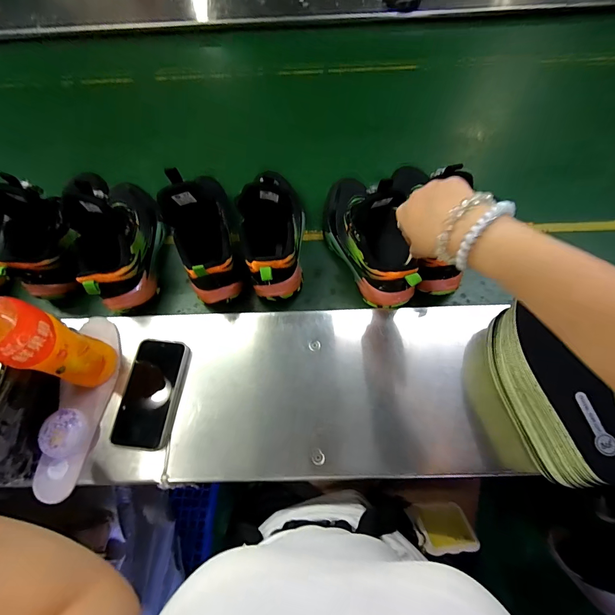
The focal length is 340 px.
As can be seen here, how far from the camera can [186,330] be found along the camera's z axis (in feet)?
2.611

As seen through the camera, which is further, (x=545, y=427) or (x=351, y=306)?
(x=351, y=306)

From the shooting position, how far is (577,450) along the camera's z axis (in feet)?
1.181

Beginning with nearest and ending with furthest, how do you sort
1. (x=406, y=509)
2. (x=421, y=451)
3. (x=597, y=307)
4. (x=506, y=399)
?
(x=597, y=307) < (x=506, y=399) < (x=406, y=509) < (x=421, y=451)

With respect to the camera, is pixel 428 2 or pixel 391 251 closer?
pixel 391 251

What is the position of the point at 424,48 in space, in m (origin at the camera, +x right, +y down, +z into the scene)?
(0.281, -0.621, 0.812)

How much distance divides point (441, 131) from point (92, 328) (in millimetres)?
917

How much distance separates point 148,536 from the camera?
0.856 meters

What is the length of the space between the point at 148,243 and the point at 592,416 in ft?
2.129

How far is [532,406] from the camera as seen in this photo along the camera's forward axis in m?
0.409

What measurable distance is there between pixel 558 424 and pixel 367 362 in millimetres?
381

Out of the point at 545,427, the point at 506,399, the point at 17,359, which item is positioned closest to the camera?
the point at 17,359

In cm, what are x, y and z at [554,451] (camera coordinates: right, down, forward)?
(28.9, 16.9, 39.7)

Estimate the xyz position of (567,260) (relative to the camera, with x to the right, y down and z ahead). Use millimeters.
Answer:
(198, -36, 257)

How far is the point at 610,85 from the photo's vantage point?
90.6cm

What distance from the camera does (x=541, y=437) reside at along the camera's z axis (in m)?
0.411

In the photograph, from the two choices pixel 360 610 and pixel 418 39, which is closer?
pixel 360 610

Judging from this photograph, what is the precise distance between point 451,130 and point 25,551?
3.614 ft

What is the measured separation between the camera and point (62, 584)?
11.79 inches

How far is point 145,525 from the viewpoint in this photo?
2.871 feet

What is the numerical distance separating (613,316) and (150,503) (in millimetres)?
1058

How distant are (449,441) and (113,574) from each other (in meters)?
0.555

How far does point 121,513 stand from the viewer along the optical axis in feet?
2.685
